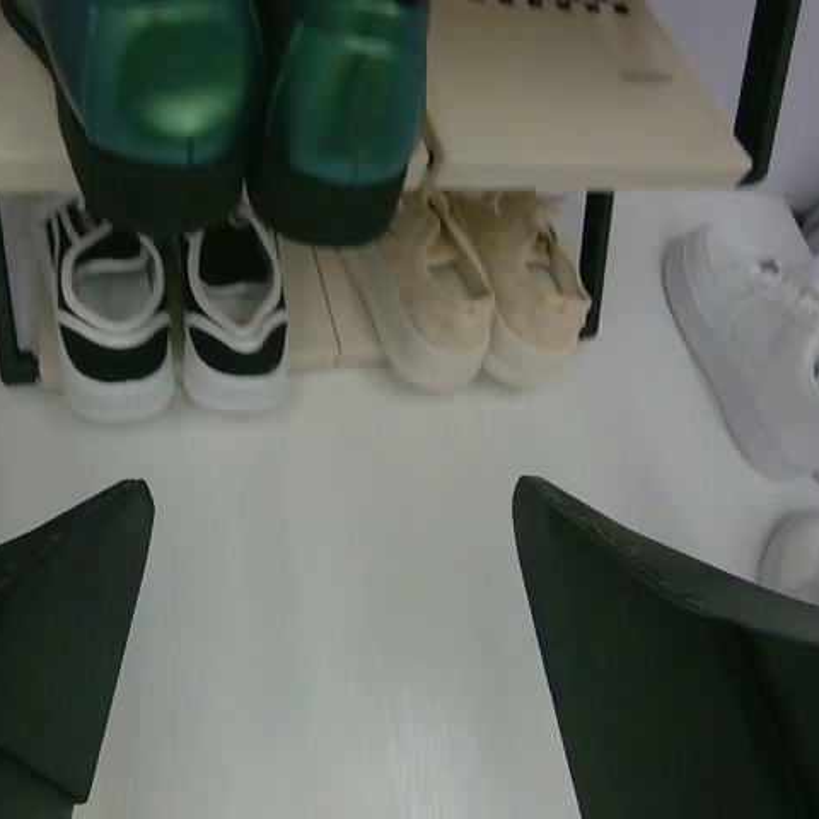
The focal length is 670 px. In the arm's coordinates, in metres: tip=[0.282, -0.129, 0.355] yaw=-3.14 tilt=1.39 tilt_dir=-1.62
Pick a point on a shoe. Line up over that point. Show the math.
Shoe: at (338, 140)
Going straight down, the gripper lands at: (210, 686)
Gap right in the image: about 0.013 m
Gap up in the image: about 0.172 m
Image right, in the arm's axes = (cos(yaw), sin(yaw)) = (cos(-3.14), sin(-3.14)) = (-1.000, -0.002)
Image up, in the arm's axes = (-sin(yaw), cos(yaw)) = (0.002, -1.000)
Move = gap right * image right + gap up * image up = 0.013 * (-1.000, -0.002) + 0.172 * (0.002, -1.000) = (-0.013, -0.172) m
Target = tip + move = (0.282, -0.129) + (-0.013, -0.172) = (0.269, -0.301) m
Length of the move = sqrt((-0.013)^2 + (-0.172)^2) = 0.172 m
Lined up before moving (within 0.02 m)? 0.172 >= 0.02, so no
